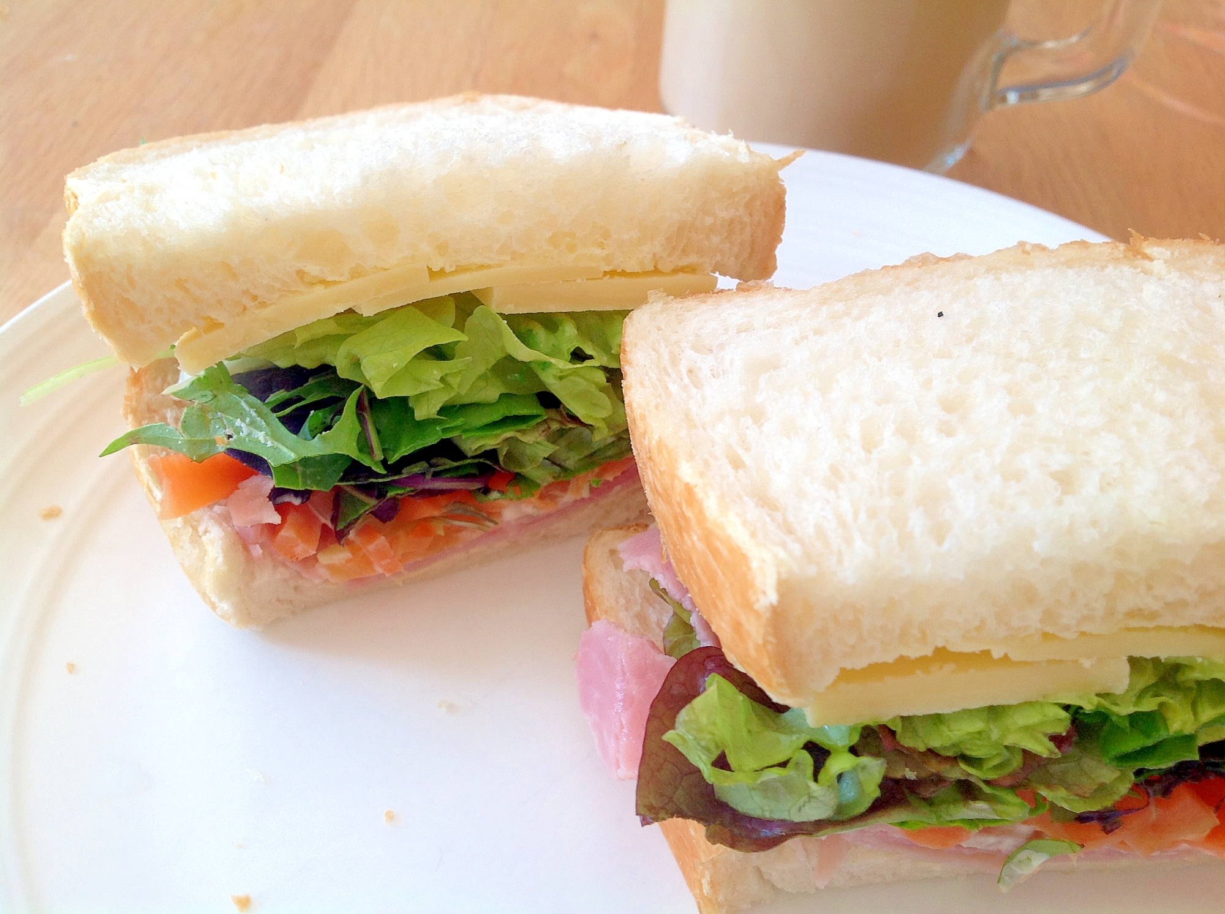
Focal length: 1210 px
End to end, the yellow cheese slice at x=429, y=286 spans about 8.3 cm.
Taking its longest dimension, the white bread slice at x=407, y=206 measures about 11.1 cm.
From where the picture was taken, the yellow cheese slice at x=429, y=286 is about 18.9 cm away.
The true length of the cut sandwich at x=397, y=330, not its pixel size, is 11.4 cm.
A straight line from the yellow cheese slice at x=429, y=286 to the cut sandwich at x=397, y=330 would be 0.9 cm long.
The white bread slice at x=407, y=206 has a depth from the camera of 18.2 cm.
